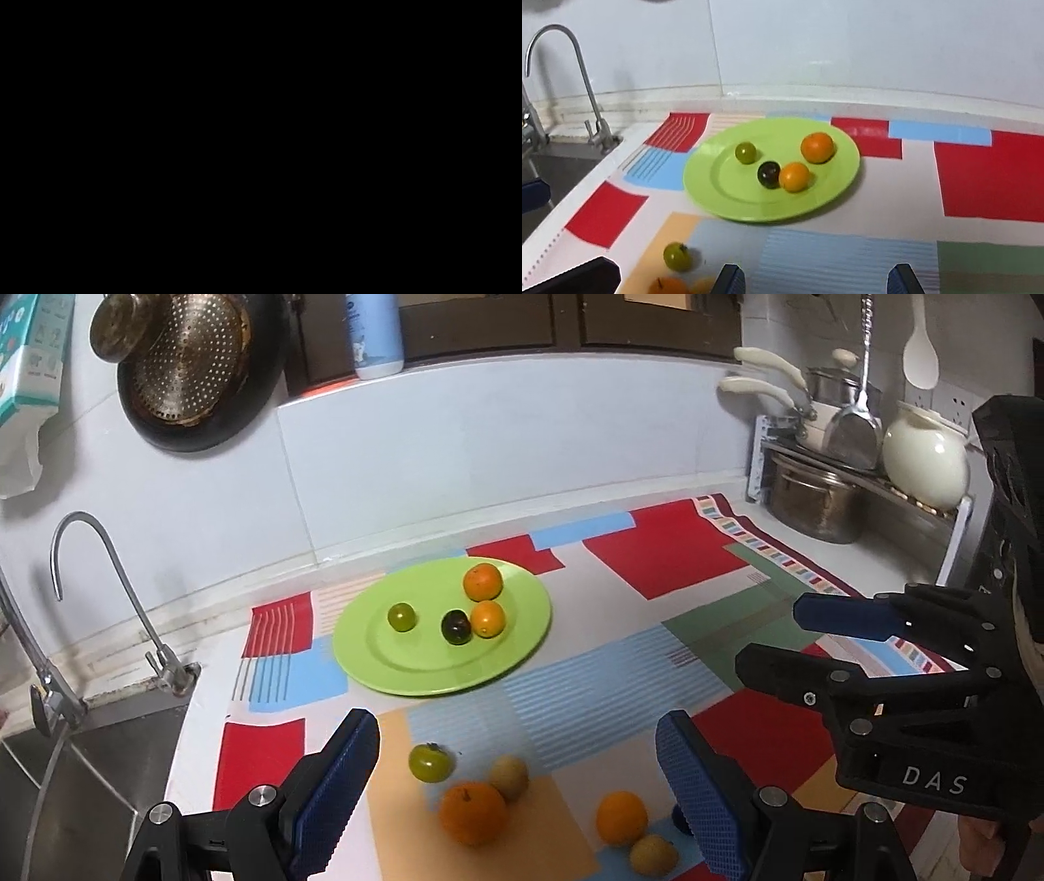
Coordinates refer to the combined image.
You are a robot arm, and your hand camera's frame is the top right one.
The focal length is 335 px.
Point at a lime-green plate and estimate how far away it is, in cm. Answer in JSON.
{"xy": [725, 196], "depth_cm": 36.7}
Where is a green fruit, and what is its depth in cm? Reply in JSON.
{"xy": [677, 256], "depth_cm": 28.3}
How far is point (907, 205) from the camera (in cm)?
35.7
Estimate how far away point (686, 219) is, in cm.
35.3
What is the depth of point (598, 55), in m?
0.52
